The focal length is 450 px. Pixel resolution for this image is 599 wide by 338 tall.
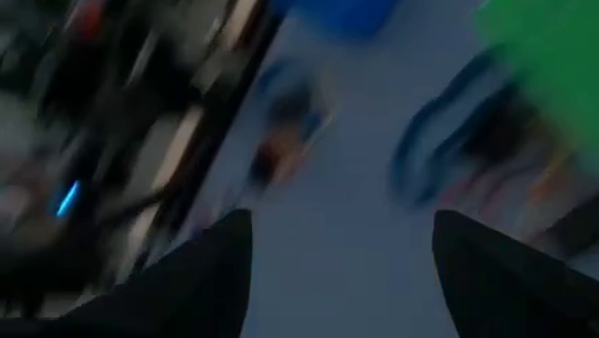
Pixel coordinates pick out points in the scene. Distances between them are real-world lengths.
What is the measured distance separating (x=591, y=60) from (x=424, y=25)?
6.36 inches

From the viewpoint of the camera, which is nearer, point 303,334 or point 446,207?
point 446,207

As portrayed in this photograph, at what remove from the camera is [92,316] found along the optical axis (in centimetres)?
5.8

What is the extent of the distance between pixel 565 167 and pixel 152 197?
0.579 meters

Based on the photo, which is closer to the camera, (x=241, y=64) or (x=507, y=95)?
(x=507, y=95)

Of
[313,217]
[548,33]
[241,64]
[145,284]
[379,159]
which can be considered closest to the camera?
[145,284]

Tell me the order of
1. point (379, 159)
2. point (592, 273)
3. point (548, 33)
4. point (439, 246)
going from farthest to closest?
point (379, 159) > point (548, 33) > point (592, 273) > point (439, 246)

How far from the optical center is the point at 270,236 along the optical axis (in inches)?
21.02

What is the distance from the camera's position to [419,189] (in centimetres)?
37.9

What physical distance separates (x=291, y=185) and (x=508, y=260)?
1.477 feet

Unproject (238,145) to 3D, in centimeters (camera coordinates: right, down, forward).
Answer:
(-8.7, -3.4, 64.6)

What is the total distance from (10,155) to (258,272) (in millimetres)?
4018

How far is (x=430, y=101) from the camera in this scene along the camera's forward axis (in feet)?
1.247

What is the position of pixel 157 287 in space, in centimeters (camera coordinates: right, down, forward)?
(-2.1, 1.7, 6.7)

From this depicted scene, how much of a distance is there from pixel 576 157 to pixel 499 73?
91 millimetres

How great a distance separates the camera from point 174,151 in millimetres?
829

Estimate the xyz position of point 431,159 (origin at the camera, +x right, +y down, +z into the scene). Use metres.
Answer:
(0.111, -0.008, 0.374)

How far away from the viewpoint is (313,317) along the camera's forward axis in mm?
446

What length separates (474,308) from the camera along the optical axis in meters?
0.087

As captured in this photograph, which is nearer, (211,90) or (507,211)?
(507,211)

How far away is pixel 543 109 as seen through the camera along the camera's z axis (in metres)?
0.305

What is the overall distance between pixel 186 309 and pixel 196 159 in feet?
2.167

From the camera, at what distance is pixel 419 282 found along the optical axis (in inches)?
14.19
